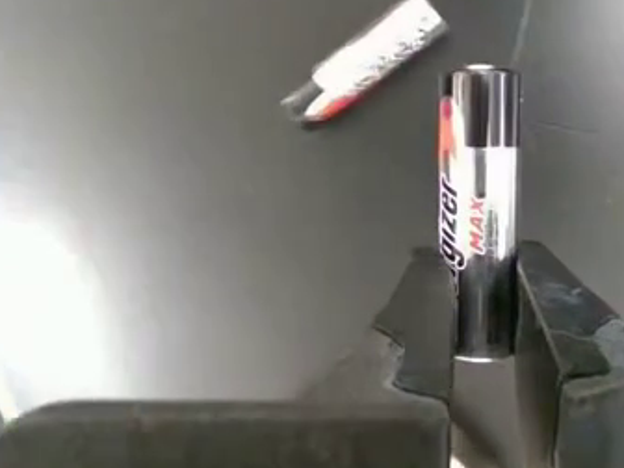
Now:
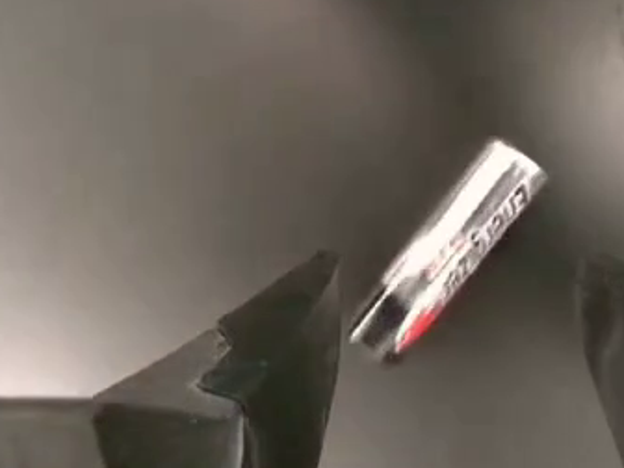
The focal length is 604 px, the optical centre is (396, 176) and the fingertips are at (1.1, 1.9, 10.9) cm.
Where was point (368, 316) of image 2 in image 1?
[299, 92]
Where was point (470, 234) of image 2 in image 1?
[382, 53]
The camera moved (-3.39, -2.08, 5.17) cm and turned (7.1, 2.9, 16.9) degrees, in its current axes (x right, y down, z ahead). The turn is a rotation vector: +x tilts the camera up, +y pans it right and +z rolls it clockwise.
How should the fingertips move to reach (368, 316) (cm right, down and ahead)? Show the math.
In image 1: (299, 92)
Lens distortion: small
Without the rotation = (299, 92) rotated by (-7.1, -2.9, -16.9) degrees = (259, 202)
Parallax in y = 202 - 316 = -114 px
Pixels from centre = 202 - 176 = 26 px
Depth = (focal length * move down - pixels from centre * move ahead) / parallax = (604 * (-2.08) - 26 * 5.17) / (-114) = (-1256.32 - 134.42) / (-114) = -1390.74 / (-114) = 12.2 cm
Right of the camera = (x - centre x) * depth / focal length = (368 - 396) * 12.2 / 604 = -0.6 cm
Down from the camera = (y - centre y) * depth / focal length = (316 - 176) * 12.2 / 604 = 2.8 cm
Offset = (right, down, depth) - fingertips = (-0.6, 2.8, 12.2) - (1.1, 1.9, 10.9) = (-1.7, 0.9, 1.3) cm
Is that point where the fingertips would close? maybe
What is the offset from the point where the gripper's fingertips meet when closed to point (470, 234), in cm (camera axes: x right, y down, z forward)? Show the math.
In image 1: (382, 53)
Lens distortion: small
Without the rotation = (382, 53) rotated by (-7.1, -2.9, -16.9) degrees = (328, 142)
Parallax in x = 328 - 470 = -142 px
Pixels from centre = 328 - 396 = -68 px
Depth = (focal length * move right - pixels from centre * move ahead) / parallax = (604 * (-3.39) - (-68) * 5.17) / (-142) = (-2047.56 - (-351.56)) / (-142) = -1696 / (-142) = 11.9 cm
Right of the camera = (x - centre x) * depth / focal length = (470 - 396) * 11.9 / 604 = 1.5 cm
Down from the camera = (y - centre y) * depth / focal length = (234 - 176) * 11.9 / 604 = 1.1 cm
Offset = (right, down, depth) - fingertips = (1.5, 1.1, 11.9) - (1.1, 1.9, 10.9) = (0.4, -0.8, 1.0) cm
Is that point where the fingertips would close? maybe
